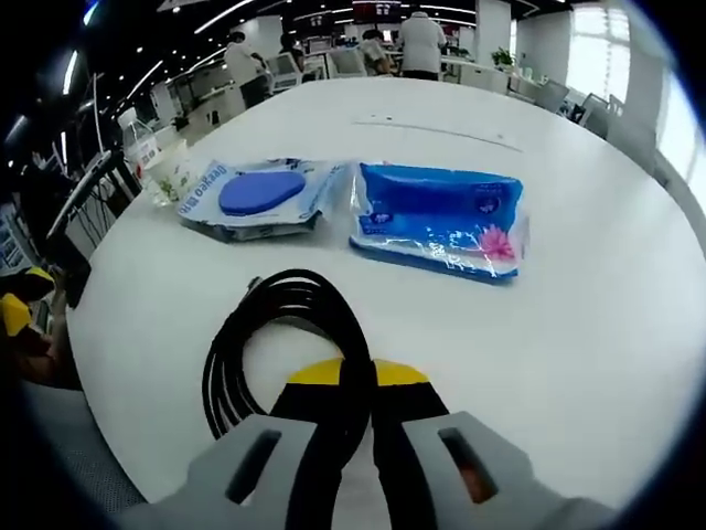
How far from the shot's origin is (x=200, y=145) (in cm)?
44.1

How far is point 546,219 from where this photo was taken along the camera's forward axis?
181 millimetres

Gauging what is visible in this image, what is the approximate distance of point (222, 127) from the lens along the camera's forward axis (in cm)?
50.6

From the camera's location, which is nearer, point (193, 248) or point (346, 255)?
point (346, 255)

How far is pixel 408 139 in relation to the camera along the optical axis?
0.295 m

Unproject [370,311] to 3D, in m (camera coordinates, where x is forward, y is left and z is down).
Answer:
(0.145, -0.008, 0.032)

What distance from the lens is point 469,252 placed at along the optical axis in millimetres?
156

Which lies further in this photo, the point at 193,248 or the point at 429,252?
the point at 193,248

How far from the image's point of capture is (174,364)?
12.5cm

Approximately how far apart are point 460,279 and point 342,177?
0.145 metres

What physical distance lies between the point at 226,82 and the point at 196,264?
17.183ft

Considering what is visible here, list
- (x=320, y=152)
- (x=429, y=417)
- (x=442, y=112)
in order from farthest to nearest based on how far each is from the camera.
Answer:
(x=442, y=112)
(x=320, y=152)
(x=429, y=417)

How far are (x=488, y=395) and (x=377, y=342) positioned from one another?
75 mm

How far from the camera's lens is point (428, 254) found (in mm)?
160

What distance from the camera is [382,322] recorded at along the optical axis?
0.140 m

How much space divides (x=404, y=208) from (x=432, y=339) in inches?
4.03

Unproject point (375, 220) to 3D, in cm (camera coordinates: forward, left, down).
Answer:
(17.9, -1.5, -3.2)
